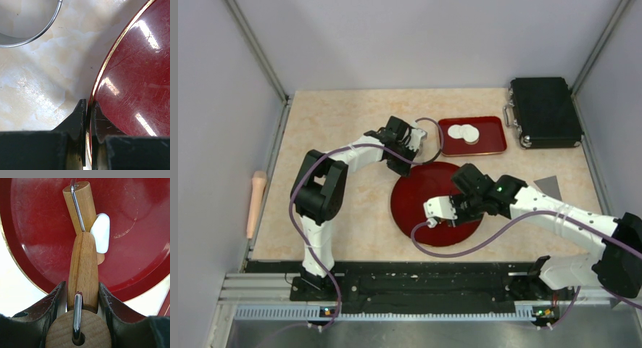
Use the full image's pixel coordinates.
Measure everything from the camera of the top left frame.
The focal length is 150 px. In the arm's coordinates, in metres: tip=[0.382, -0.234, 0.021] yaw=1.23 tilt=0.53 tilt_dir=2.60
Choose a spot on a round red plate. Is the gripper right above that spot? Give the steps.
Round red plate: pixel (165, 70)
Spot straight below the gripper: (88, 104)
Error right in the picture ~ 0.074 m
Error up in the picture ~ 0.031 m
Picture right, in the arm's axes = (cos(yaw), sin(yaw)) = (cos(1.23), sin(1.23)) = (0.334, 0.942)
Picture up, in the arm's axes = (-sin(yaw), cos(yaw)) = (-0.942, 0.334)
Move = error right * picture right + error up * picture up = 0.074 * (0.334, 0.942) + 0.031 * (-0.942, 0.334) = (-0.004, 0.080) m
Goal = tip + move = (0.382, -0.234) + (-0.004, 0.080) = (0.378, -0.154) m
Length of the move = sqrt((-0.004)**2 + 0.080**2) = 0.080 m
Lined up (within 0.02 m)? 0.080 >= 0.02, so no
